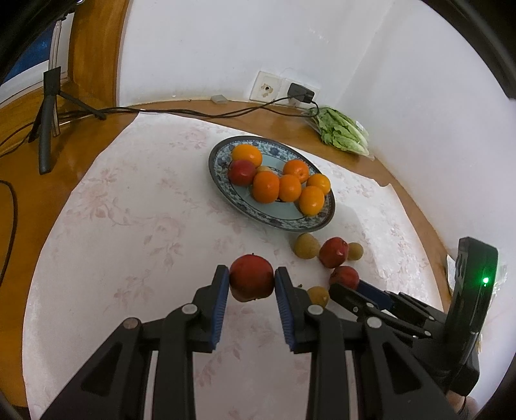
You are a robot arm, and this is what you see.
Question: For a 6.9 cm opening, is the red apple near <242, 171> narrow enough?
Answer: yes

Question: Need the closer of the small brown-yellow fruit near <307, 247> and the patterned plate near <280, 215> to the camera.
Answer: I'd say the small brown-yellow fruit.

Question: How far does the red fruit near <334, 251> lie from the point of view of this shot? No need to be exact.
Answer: 19 cm or so.

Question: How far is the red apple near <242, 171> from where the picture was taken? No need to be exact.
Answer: 21 cm or so.

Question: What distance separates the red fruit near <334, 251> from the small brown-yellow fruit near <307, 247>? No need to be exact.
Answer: Close to 3 cm.

